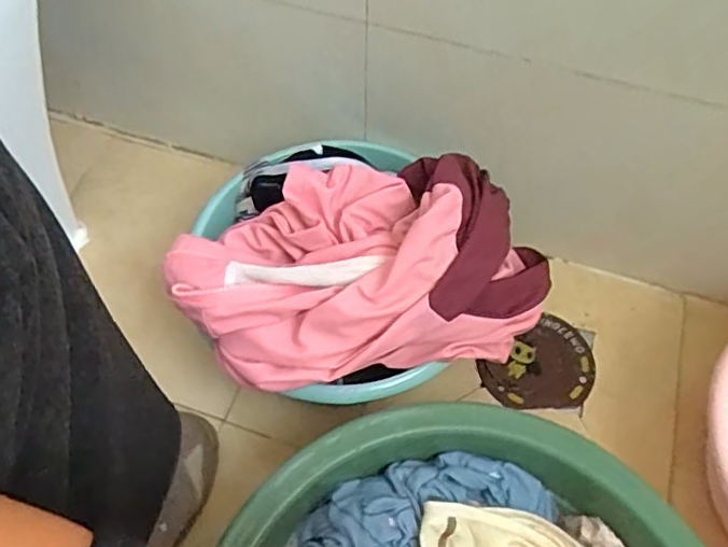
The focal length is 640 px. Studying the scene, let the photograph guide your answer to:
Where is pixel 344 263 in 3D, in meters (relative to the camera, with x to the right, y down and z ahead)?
(-0.016, -0.008, 0.510)

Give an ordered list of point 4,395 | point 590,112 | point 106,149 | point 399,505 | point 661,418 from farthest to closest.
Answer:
point 106,149, point 661,418, point 590,112, point 399,505, point 4,395

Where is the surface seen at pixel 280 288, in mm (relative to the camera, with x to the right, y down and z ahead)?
(-66, 12, 508)

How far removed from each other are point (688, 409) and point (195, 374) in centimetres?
51.1

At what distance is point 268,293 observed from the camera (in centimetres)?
50.4

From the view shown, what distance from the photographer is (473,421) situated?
0.496 meters

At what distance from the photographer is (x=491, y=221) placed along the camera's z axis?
20.71 inches

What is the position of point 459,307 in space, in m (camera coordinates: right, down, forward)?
(0.074, 0.026, 0.498)

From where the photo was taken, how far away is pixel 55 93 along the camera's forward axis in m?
0.814

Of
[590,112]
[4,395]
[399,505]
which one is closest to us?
[4,395]

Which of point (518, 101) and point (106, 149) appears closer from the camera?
point (518, 101)

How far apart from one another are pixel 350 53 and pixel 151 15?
222mm

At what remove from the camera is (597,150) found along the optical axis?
0.590 meters

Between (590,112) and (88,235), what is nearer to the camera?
(590,112)

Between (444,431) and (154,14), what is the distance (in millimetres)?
524

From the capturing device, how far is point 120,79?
78.8 cm

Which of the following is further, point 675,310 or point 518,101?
point 675,310

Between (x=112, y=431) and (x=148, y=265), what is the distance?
354mm

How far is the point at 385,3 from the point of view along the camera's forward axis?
546mm

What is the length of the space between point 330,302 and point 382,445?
0.119 meters

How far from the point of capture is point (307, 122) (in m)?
0.849

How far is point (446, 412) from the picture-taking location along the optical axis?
0.501 meters

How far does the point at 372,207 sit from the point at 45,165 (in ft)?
1.100
